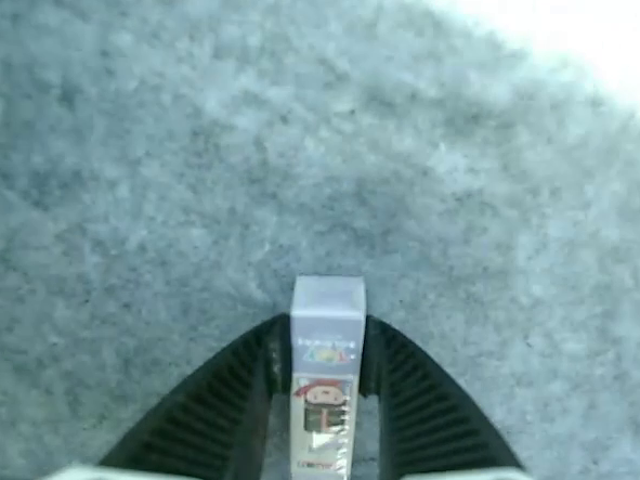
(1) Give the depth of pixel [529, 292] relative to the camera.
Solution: 0.115 m
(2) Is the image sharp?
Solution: No, it is rather soft and blurry, with a blown-out bright patch at the top right.
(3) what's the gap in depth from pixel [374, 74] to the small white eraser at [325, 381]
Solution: 0.020 m
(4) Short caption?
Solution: Gripper holding a small cartoon-printed block
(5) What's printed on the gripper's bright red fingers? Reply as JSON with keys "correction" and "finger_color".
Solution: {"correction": "The fingers aren't red, and they show ridges rather than any visible print.", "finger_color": "black"}
